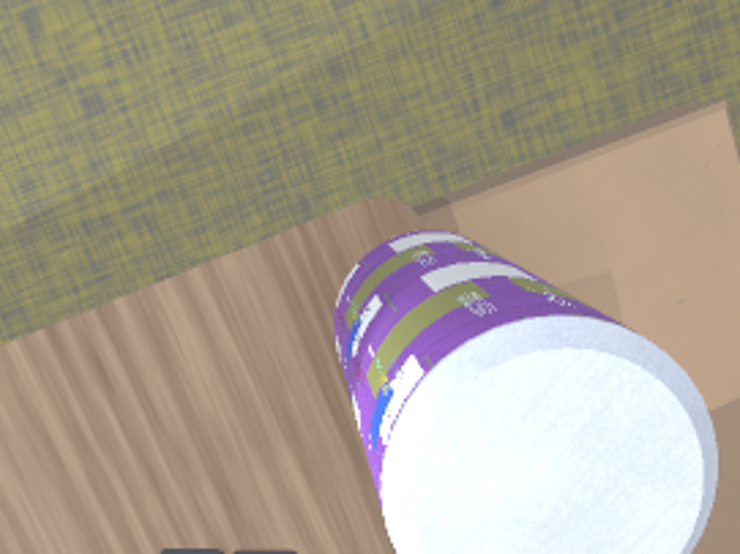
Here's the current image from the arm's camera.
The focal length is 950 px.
* **the surface at 148,72 distance from viewpoint:** 39.1 in
* **more distant of the surface at 544,225 / the can at 520,438:** The surface at 544,225
* **direct distance the surface at 148,72–the can at 520,438:** 36.2 in
* **farther item, the surface at 735,36 vs the surface at 572,200:** The surface at 735,36
* **Euclidean the surface at 42,17–the surface at 544,225:** 32.9 in
